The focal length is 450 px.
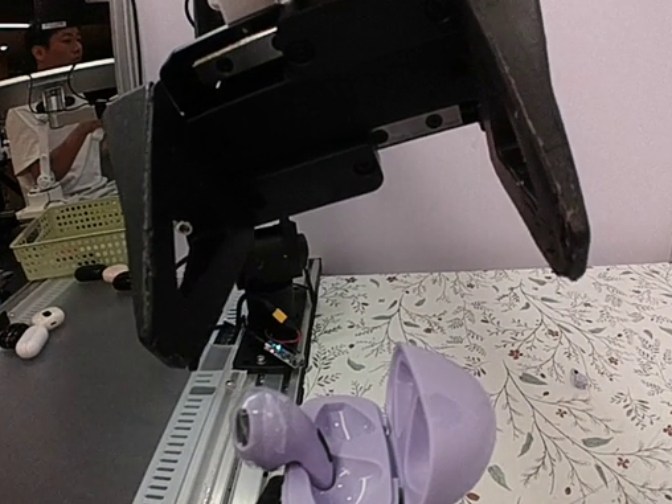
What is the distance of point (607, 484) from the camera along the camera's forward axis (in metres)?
0.306

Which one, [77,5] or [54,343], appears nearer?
[54,343]

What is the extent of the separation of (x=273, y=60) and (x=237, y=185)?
0.145ft

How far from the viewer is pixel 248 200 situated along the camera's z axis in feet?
0.505

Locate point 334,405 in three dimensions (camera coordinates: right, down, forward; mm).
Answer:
(0, 35, 98)

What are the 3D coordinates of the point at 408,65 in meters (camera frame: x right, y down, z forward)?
(0.022, -0.058, 0.131)

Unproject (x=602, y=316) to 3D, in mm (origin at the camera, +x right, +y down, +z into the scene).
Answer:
(374, 89, 553)

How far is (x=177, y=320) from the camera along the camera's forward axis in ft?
0.324

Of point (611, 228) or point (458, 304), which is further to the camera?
point (611, 228)

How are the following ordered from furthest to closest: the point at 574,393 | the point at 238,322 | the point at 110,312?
the point at 110,312, the point at 238,322, the point at 574,393

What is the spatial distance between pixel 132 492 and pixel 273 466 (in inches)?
13.99

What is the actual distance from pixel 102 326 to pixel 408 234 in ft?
1.677

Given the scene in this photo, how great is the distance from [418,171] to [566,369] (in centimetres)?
38.9

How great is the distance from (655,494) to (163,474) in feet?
1.441

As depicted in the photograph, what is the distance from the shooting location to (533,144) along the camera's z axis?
78mm

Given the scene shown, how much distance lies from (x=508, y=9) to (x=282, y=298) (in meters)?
0.484

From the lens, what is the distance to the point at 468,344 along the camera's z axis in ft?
1.726

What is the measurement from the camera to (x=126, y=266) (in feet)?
2.439

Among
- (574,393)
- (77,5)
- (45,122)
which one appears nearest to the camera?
(574,393)

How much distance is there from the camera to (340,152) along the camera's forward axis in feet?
0.470

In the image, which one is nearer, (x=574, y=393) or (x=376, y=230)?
(x=574, y=393)

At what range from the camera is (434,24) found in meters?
0.110

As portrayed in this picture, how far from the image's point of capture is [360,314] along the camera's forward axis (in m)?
0.607
